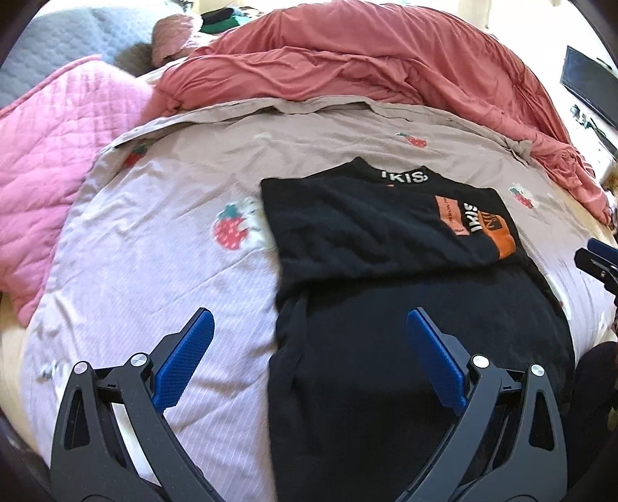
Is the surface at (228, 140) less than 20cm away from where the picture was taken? No
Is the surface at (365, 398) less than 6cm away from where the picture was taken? No
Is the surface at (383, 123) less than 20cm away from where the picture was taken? No
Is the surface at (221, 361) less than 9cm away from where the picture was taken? No
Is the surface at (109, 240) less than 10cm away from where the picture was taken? No
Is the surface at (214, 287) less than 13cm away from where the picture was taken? No
